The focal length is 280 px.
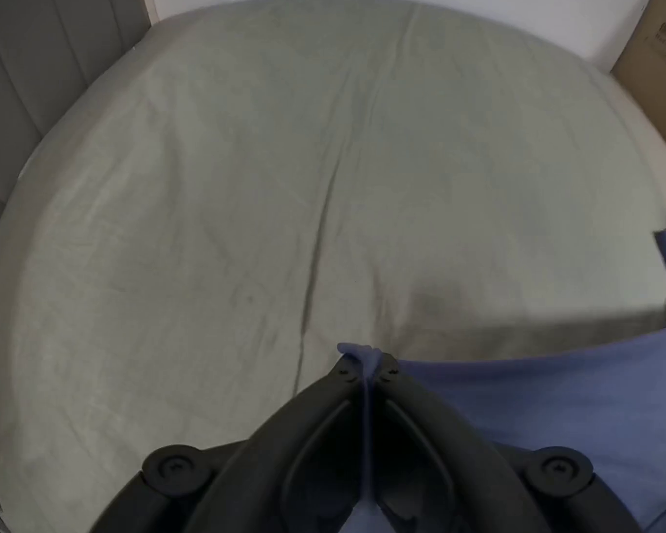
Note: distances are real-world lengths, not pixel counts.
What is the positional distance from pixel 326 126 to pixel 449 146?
0.382 feet

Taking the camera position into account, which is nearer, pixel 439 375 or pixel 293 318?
pixel 439 375

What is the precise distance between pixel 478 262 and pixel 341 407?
0.500ft

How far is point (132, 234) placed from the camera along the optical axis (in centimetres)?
19.3

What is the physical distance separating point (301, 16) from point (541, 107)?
0.44 metres

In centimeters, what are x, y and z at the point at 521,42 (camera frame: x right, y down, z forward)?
(42.0, -50.9, 38.3)

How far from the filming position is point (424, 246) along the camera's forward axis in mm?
187

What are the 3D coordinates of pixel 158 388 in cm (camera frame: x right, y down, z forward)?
(-11.6, 8.2, 15.1)

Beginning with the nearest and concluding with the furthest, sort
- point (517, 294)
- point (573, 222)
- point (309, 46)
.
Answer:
point (517, 294)
point (573, 222)
point (309, 46)

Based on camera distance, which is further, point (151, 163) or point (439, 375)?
point (151, 163)

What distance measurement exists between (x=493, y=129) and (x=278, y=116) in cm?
22.7

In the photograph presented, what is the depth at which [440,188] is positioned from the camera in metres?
0.21

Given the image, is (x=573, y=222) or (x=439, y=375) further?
(x=573, y=222)

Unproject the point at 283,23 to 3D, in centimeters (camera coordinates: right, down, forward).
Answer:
(-10.4, -41.8, 35.4)

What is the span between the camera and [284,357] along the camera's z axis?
0.530 feet

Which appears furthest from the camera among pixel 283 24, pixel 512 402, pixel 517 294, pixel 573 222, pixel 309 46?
pixel 283 24

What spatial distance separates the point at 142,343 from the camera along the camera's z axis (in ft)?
0.53

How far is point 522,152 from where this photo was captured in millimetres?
226

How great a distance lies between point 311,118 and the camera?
0.24 meters

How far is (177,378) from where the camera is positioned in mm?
154

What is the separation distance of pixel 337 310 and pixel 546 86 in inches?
19.19

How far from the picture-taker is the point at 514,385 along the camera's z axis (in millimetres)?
142

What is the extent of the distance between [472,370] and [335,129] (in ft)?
0.73
